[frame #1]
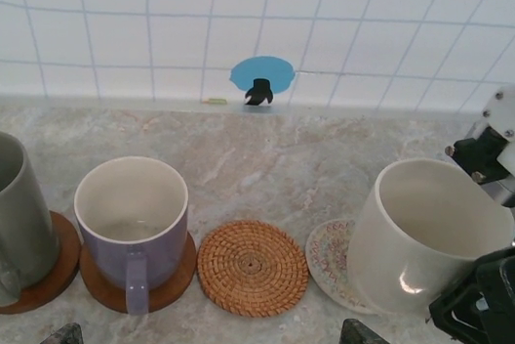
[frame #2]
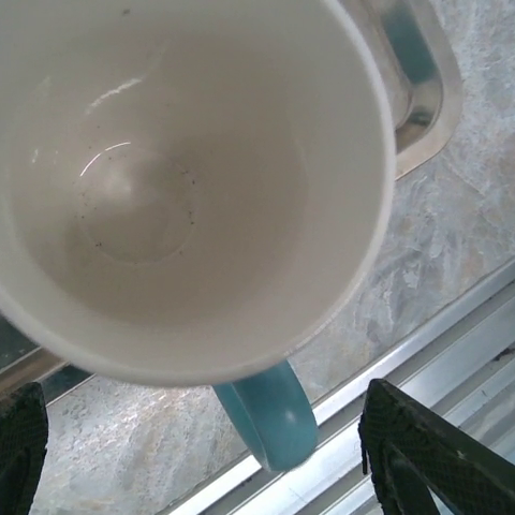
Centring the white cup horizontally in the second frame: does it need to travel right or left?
right
